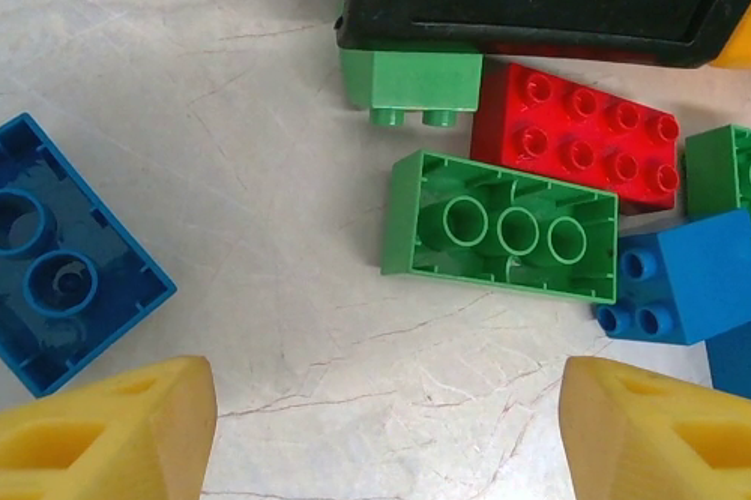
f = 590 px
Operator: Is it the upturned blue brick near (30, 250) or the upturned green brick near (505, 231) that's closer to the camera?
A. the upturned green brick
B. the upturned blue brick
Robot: B
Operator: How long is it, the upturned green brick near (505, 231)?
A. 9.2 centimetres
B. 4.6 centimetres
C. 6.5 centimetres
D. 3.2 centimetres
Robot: C
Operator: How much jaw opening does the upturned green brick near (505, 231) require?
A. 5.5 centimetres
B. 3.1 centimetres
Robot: B
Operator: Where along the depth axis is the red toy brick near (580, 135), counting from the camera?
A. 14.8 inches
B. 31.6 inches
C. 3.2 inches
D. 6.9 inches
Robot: D
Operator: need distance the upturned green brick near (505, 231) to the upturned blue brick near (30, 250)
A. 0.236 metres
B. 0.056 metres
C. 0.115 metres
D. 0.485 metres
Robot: C
